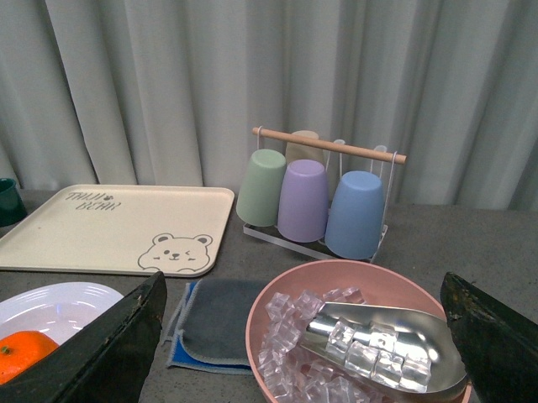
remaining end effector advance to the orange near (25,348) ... 14.4 cm.
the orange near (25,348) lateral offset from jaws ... Left: 25.8 cm.
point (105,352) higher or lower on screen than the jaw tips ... Lower.
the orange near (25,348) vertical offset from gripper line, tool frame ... Down: 22.6 cm.
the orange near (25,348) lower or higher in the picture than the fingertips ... Lower.
